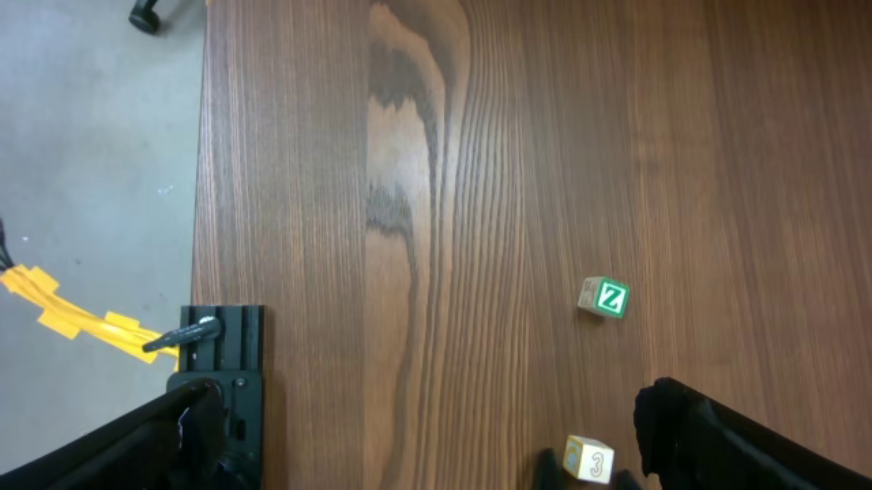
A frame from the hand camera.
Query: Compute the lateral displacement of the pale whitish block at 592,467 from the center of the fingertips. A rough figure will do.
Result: Close to 13 centimetres right.
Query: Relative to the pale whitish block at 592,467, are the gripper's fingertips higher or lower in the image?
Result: The gripper's fingertips are higher in the image.
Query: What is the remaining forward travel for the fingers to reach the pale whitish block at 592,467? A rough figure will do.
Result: 17 centimetres or so.
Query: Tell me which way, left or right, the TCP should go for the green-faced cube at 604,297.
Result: Right, that's it.
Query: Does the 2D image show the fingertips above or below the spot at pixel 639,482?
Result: The fingertips appear above the spot at pixel 639,482 in the 2D image.
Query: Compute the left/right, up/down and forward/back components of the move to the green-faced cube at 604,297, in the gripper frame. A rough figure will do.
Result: The gripper should go 15 centimetres right, 14 centimetres down and 27 centimetres forward.
